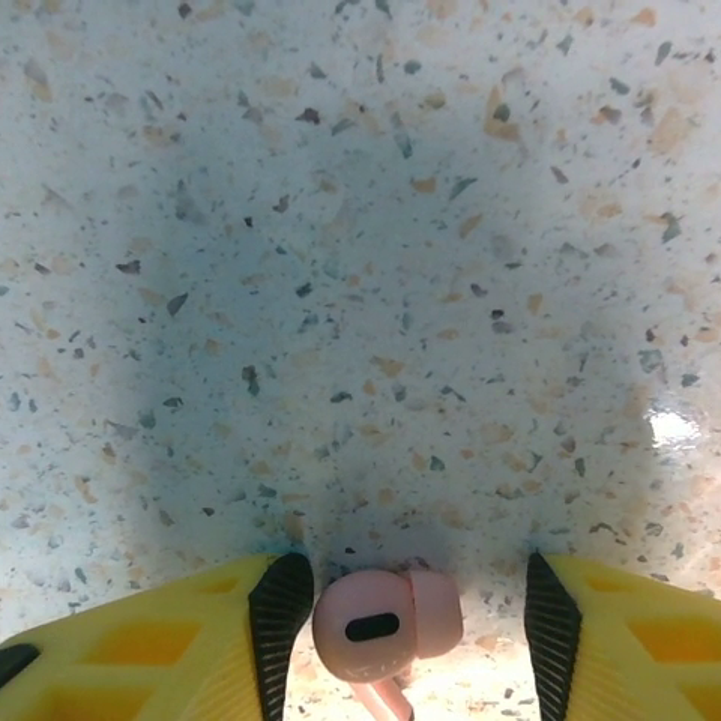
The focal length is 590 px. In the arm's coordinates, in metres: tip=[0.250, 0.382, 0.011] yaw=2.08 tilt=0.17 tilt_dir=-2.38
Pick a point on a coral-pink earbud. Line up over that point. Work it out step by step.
Coral-pink earbud: at (377, 624)
Where the gripper would land: (410, 584)
Offset right in the picture ≈ -0.005 m
Offset up in the picture ≈ 0.002 m
Picture right, in the arm's axes = (cos(yaw), sin(yaw)) = (cos(2.08), sin(2.08)) = (-0.487, 0.873)
Picture up, in the arm's axes = (-sin(yaw), cos(yaw)) = (-0.873, -0.487)
Move = offset right · picture right + offset up · picture up = -0.005 · (-0.487, 0.873) + 0.002 · (-0.873, -0.487) = (0.001, -0.005) m
Goal = tip + move = (0.250, 0.382) + (0.001, -0.005) = (0.251, 0.377) m
Distance to move = √(0.001² + (-0.005)²) = 0.005 m
Lined up already (within 0.02 m)? 0.005 < 0.02, so yes
